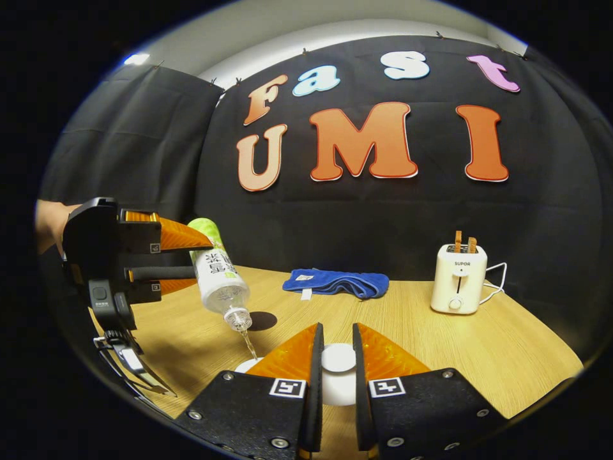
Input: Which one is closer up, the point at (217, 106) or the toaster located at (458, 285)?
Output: the toaster located at (458, 285)
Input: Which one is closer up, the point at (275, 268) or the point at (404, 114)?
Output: the point at (404, 114)
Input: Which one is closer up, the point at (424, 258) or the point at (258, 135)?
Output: the point at (424, 258)
